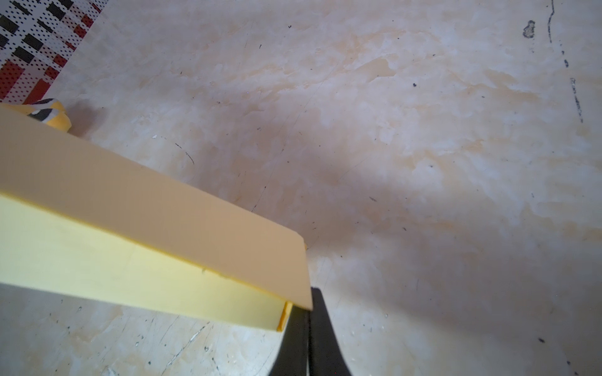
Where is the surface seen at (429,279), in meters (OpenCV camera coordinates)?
(0.095, 0.069, 0.162)

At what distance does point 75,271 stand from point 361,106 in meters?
0.231

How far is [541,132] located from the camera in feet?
0.574

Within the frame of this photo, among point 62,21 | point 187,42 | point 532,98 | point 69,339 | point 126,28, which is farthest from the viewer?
point 62,21

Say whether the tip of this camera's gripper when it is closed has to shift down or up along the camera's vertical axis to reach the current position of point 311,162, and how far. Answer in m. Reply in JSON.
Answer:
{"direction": "up", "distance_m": 0.071}

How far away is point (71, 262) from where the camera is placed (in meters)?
0.067

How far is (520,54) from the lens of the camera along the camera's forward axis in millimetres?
201

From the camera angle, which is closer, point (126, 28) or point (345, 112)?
point (345, 112)

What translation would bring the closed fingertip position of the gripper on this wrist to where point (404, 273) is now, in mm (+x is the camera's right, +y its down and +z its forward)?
(80, 16, 72)

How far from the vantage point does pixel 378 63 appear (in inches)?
9.30

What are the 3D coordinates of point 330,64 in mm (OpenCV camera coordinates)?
(30, -134, 253)

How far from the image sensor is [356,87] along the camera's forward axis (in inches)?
9.20

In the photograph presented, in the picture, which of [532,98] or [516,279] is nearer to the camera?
[516,279]

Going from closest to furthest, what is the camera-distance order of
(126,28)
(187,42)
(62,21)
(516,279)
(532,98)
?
(516,279)
(532,98)
(187,42)
(126,28)
(62,21)

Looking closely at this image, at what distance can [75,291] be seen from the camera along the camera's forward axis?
0.232ft

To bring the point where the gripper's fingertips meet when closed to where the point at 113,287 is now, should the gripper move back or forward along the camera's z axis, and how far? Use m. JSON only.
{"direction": "back", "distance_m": 0.021}

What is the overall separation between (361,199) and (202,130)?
21.2cm

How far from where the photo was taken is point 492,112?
190mm

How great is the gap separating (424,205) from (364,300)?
88 mm

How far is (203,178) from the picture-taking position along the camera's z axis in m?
0.244

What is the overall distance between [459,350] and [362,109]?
0.202 meters

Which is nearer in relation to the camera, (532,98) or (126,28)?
(532,98)

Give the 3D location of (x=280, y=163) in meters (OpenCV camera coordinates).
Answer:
(-0.027, -0.020, 0.226)

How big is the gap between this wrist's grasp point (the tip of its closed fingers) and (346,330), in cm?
9.6

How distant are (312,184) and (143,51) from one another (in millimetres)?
389

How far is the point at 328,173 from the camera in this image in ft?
0.687

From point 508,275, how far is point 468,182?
0.068m
